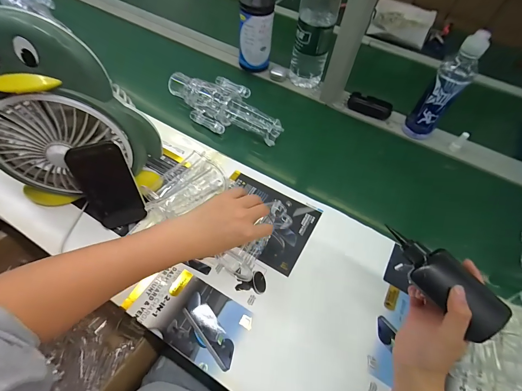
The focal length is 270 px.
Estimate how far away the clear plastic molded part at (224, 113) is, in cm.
64.3
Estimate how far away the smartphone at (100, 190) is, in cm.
44.0
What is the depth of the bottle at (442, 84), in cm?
60.0
